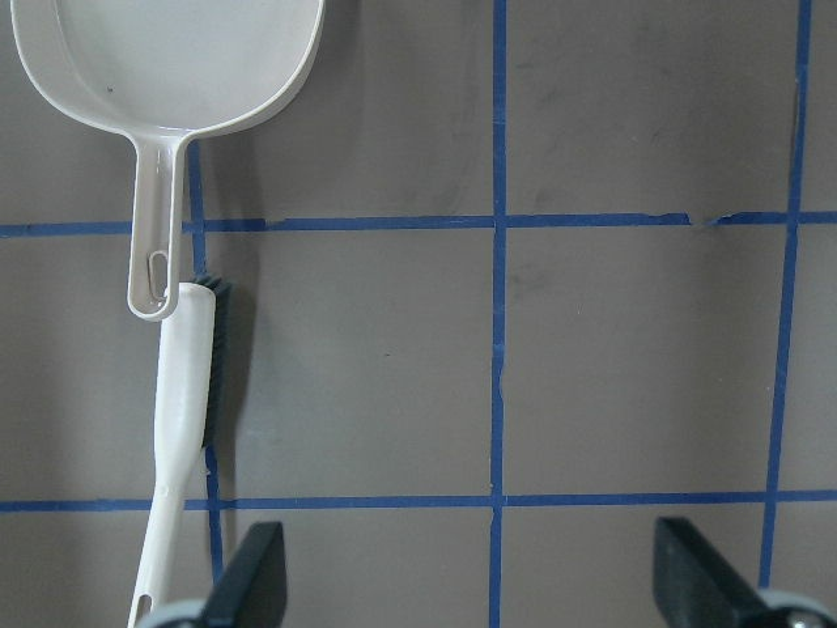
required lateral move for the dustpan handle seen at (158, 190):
left
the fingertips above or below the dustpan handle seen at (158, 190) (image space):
below
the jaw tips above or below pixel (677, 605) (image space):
above
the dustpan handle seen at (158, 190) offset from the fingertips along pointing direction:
27 cm
